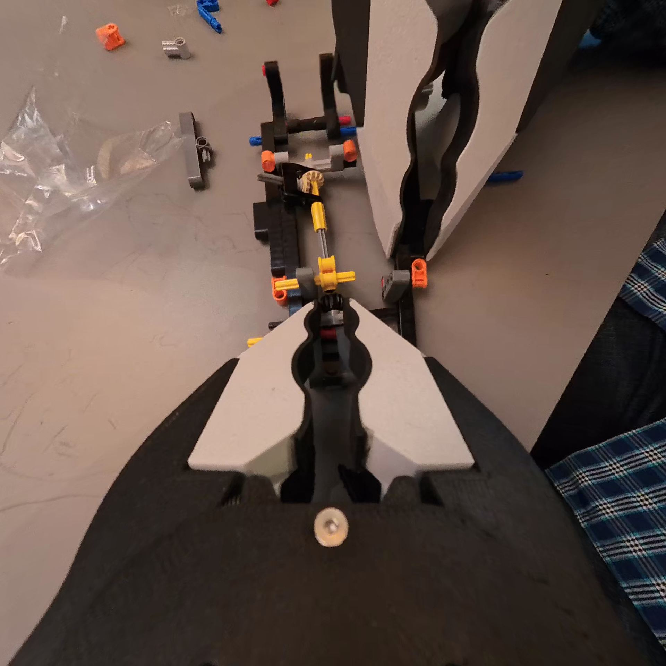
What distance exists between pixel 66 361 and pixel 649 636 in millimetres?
339

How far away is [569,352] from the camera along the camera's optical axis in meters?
0.162

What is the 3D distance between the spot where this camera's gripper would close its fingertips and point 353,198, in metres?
0.077

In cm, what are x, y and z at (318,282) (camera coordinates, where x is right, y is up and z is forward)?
(-0.7, 2.5, 13.9)

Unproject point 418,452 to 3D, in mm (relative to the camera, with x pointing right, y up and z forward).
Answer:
(20, -28, 65)

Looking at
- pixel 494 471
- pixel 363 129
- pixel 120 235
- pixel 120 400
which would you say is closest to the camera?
pixel 494 471

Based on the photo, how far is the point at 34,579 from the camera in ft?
0.392

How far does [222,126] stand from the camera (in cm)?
18.7

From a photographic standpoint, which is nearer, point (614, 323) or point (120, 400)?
point (120, 400)

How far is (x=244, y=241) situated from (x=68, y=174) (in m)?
0.115

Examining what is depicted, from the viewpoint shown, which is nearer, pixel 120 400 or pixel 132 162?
pixel 120 400

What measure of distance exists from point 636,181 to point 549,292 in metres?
0.120

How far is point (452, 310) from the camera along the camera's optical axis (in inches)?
6.48

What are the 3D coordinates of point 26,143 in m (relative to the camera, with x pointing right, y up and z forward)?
(-0.189, 0.117, 0.173)

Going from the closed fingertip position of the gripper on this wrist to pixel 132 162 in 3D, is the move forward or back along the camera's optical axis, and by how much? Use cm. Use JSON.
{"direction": "forward", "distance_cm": 2.3}

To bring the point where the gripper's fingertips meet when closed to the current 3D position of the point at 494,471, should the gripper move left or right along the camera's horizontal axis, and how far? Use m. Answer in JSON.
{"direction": "right", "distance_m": 0.035}

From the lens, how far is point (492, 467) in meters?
0.062

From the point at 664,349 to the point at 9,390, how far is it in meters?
0.395

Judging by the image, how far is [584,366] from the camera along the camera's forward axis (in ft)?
0.689

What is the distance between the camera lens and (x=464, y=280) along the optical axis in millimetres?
170

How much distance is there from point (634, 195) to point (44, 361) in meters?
0.377

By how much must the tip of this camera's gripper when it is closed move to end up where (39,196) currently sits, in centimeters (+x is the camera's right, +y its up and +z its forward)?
(-17.3, 6.5, 1.3)

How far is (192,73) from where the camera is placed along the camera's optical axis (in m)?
0.196

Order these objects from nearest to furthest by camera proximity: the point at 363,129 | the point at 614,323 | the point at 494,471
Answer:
the point at 494,471
the point at 363,129
the point at 614,323

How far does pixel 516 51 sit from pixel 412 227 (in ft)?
0.250

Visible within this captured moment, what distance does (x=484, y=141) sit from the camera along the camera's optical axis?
120 millimetres

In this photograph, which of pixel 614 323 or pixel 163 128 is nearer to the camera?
pixel 163 128
